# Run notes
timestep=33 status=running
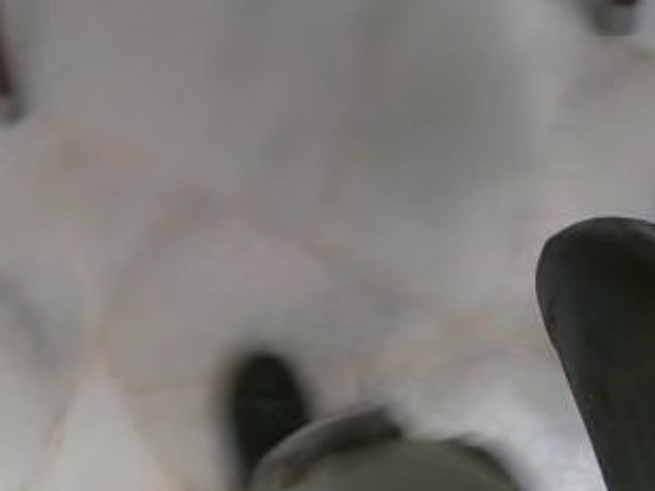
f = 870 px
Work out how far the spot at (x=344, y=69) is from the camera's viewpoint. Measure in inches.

25.2

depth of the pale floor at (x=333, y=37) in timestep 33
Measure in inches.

25.2

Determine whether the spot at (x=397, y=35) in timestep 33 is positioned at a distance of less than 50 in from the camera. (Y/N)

Y

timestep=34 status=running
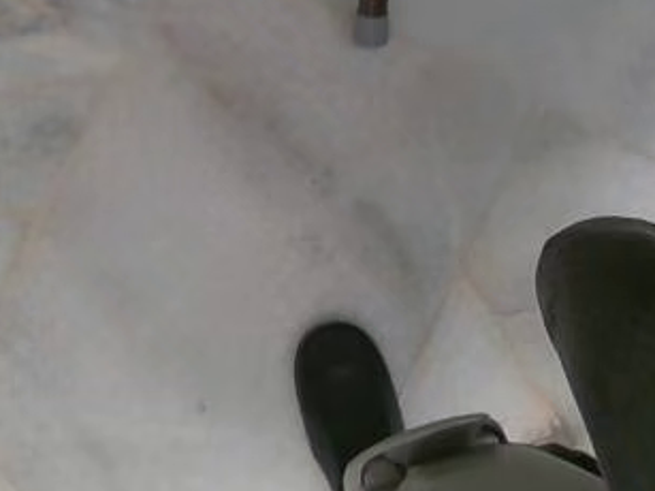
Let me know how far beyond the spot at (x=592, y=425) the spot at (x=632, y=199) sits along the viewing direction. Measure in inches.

22.2

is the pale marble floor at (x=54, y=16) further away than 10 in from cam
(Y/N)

Y

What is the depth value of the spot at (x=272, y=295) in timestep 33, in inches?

24.9

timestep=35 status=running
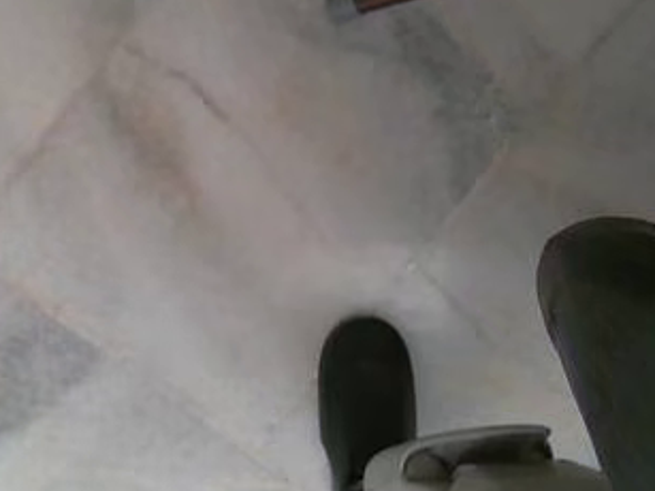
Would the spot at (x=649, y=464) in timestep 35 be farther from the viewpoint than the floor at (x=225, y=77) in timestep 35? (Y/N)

N

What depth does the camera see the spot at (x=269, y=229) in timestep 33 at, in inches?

24.9

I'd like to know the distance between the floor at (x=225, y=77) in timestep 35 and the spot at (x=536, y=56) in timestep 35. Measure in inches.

9.0

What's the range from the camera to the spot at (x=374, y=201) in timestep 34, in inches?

25.2

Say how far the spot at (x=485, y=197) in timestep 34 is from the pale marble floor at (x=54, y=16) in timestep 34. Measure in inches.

13.6

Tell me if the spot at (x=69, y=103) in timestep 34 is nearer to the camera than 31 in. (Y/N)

Y

